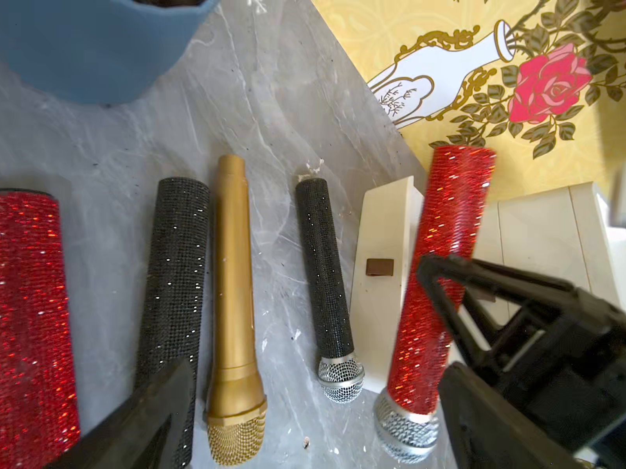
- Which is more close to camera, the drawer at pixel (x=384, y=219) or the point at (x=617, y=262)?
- The point at (x=617, y=262).
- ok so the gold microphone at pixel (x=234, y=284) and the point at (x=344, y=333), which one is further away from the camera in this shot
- The point at (x=344, y=333).
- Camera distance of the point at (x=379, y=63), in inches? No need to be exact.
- 19 inches.
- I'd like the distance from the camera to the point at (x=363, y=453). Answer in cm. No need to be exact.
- 34 centimeters.
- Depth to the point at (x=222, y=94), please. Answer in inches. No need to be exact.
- 11 inches.
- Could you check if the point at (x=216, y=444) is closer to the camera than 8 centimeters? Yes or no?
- No.
